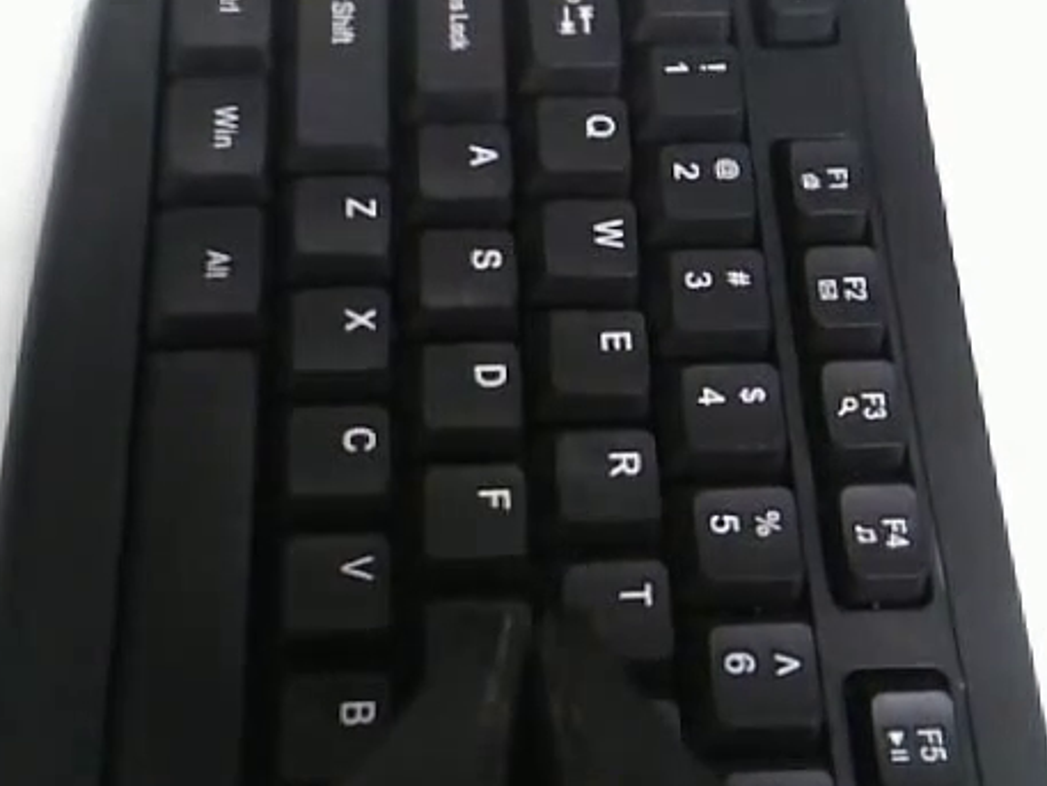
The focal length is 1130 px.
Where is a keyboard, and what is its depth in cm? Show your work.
Position in the image: (484, 273)
Edge pixels: (0, 484), (992, 482)
Apparent span = sqrt((992 - 0)**2 + (484 - 482)**2) = 992 px
True span ~ 14.3 cm
Depth = focal length * true span / apparent span = 1130 * 14.3 / 992 = 16.3 cm
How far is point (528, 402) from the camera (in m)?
0.166
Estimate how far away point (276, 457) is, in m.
0.161
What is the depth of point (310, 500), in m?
0.157
